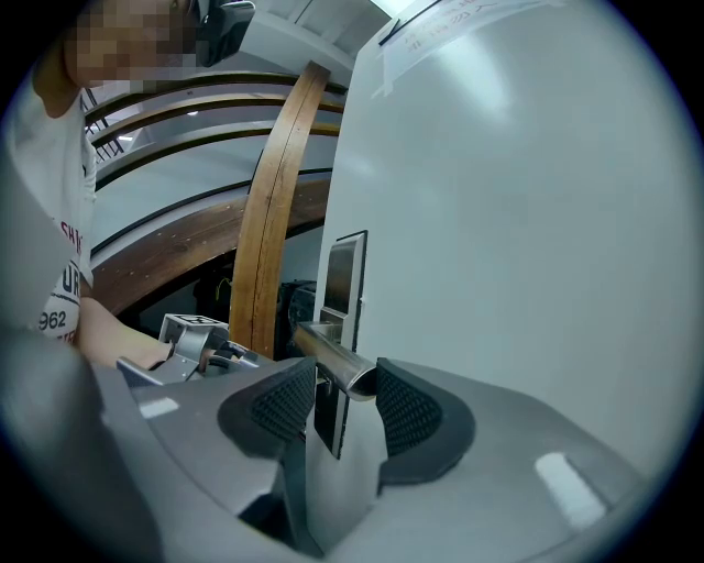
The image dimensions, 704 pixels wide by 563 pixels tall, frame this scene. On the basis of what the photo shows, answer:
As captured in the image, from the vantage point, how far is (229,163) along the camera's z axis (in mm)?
1518

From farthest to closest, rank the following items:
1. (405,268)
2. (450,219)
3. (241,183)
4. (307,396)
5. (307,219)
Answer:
(241,183)
(307,219)
(405,268)
(450,219)
(307,396)

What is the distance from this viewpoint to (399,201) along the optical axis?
0.160m

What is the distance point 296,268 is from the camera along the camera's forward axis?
165.9 cm

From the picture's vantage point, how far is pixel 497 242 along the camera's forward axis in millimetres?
87

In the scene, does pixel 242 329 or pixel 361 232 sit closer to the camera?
pixel 361 232

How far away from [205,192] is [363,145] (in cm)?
215.8

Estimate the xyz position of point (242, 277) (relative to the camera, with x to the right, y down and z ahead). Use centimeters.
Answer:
(-34.4, -0.5, 47.4)

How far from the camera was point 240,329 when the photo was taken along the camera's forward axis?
0.468 metres

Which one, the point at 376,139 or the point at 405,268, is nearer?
the point at 405,268

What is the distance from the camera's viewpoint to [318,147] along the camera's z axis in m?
2.104

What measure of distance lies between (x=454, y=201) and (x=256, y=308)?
0.577 metres

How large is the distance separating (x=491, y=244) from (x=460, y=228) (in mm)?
27

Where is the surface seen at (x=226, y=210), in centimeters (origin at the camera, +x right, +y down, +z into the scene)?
(-49.9, -27.4, 54.6)

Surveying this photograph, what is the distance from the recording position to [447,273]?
0.379 feet

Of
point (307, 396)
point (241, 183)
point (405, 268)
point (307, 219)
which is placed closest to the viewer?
point (307, 396)

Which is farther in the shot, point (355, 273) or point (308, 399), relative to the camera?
point (355, 273)

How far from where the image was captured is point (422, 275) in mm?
132

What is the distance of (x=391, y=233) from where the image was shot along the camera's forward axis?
6.55 inches

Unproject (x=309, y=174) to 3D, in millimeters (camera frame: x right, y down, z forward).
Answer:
(-582, -1477, 2082)

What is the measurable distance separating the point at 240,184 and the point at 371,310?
229.7 centimetres

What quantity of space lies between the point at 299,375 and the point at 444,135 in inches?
9.14

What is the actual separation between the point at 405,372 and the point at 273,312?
54.8 cm
